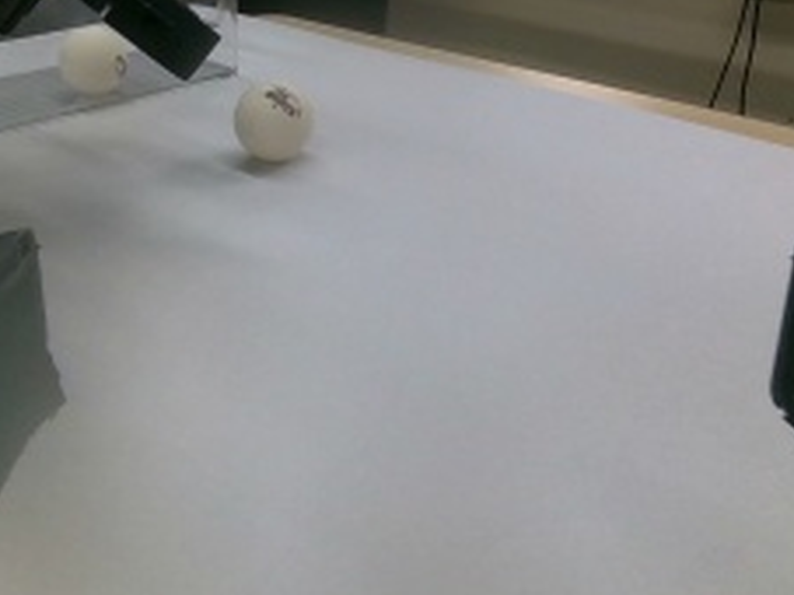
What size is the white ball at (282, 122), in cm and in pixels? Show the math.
True size ≈ 3.7 cm
Edge pixels: (236, 122), (313, 122)
Size in pixels = 313 − 236 = 77 px
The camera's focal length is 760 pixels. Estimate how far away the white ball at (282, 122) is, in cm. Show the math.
Depth = focal length × true size / size in pixels = 760 × 3.7 / 77 = 36.5 cm
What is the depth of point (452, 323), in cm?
25.5
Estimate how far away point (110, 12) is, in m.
0.28
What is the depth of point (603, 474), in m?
0.20
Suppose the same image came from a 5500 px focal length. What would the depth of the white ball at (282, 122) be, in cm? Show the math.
Depth = focal length × true size / size in pixels = 5500 × 3.7 / 77 = 264.3 cm
